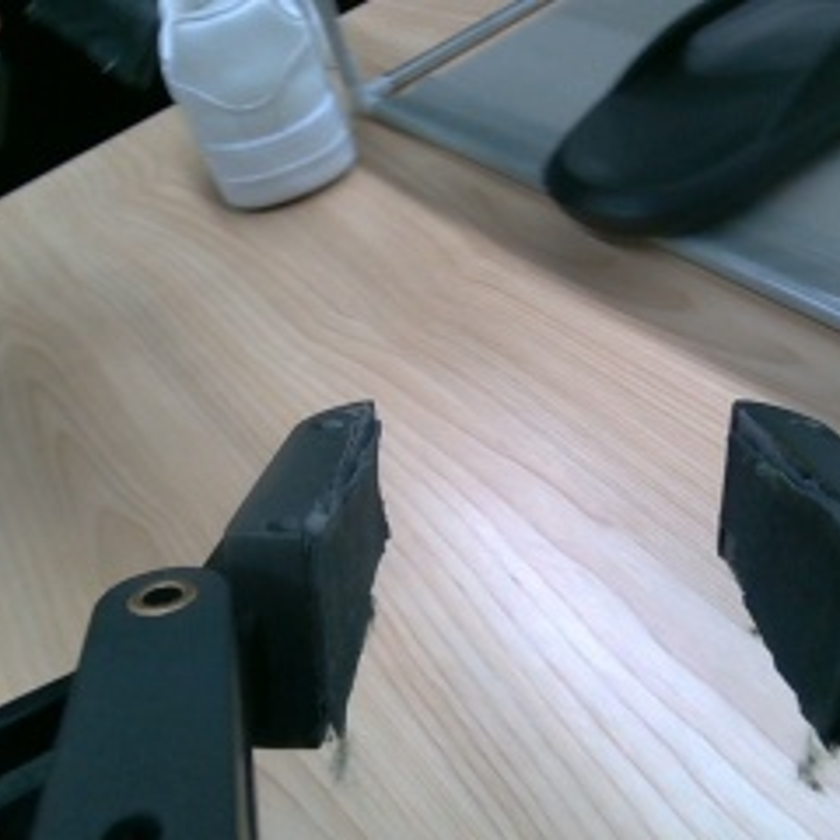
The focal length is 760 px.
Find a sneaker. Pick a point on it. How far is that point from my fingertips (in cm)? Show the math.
Where the fingertips would meet: pixel (551, 463), depth: about 11.2 cm
Sneaker: pixel (250, 82), depth: about 36.9 cm
Forward = object depth - fingertip depth = 36.9 - 11.2 = 25.7 cm
Right of the fingertips: about -12.6 cm
Down from the fingertips: about -17.1 cm
Distance = sqrt(forward^2 + right^2 + down^2) = sqrt(25.7^2 + (-12.6)^2 + (-17.1)^2) = 33.3 cm
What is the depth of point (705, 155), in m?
0.302
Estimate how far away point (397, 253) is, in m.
0.364
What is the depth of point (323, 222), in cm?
39.6
